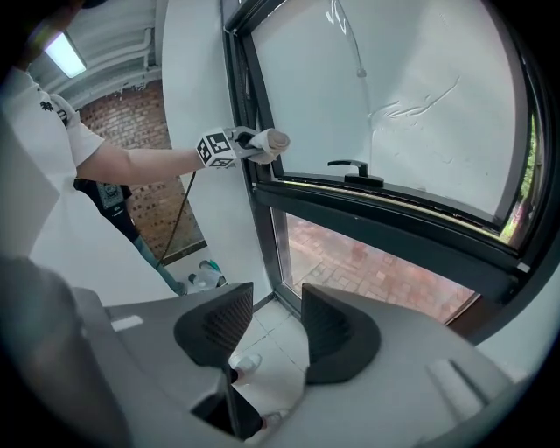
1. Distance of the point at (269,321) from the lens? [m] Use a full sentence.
The camera's distance to the point at (269,321) comes out to 0.803 m.
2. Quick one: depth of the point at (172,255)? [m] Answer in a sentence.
The image puts the point at (172,255) at a depth of 1.413 m.
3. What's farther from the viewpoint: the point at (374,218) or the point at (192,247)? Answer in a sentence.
Out of the point at (374,218) and the point at (192,247), the one further from the camera is the point at (192,247).
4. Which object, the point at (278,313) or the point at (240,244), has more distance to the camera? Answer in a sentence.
Of the point at (278,313) and the point at (240,244), the one with the larger depth is the point at (278,313).
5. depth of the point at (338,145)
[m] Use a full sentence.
The camera's distance to the point at (338,145) comes out to 0.330 m.
